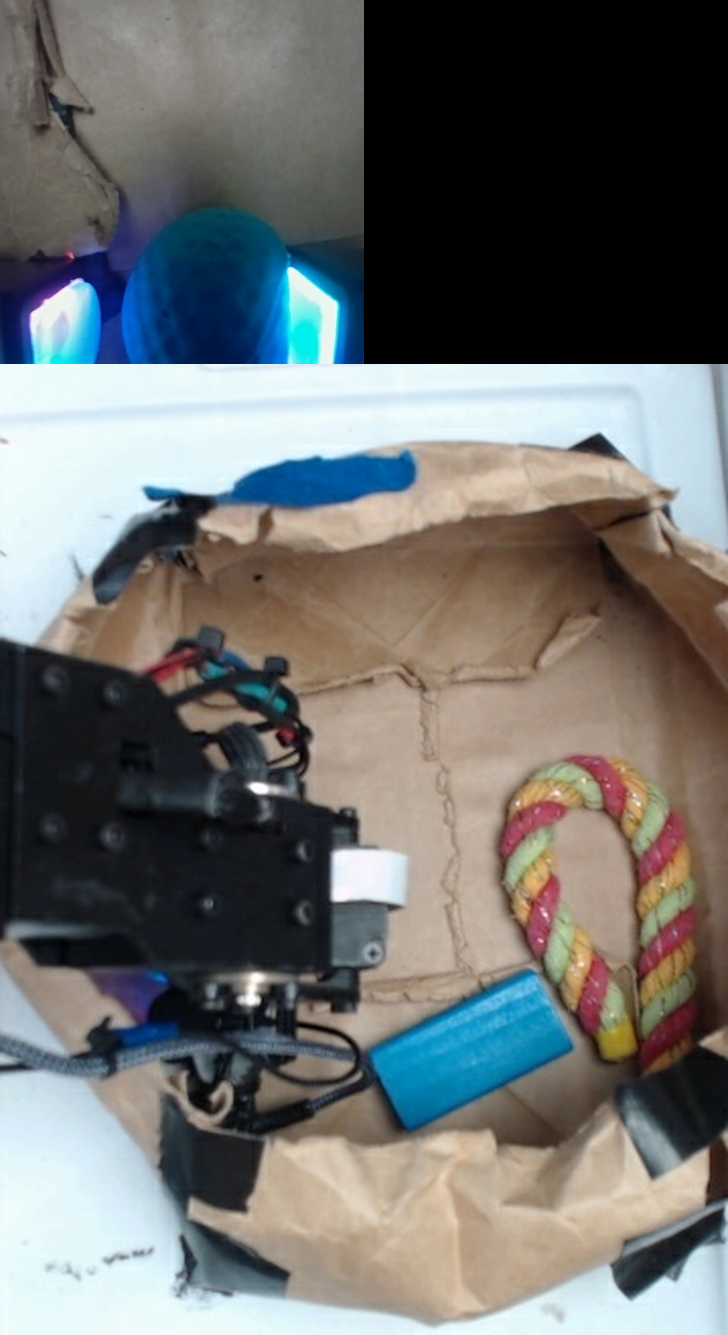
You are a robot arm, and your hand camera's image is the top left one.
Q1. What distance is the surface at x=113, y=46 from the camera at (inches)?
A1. About 2.1 in.

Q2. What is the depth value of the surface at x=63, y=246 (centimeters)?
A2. About 5.9 cm.

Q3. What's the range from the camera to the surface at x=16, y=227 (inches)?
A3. About 2.3 in.

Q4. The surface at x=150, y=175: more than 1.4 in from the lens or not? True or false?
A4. True.

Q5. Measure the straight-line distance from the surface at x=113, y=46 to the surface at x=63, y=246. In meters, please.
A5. About 0.048 m.

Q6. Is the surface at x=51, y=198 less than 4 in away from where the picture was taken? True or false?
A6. True.

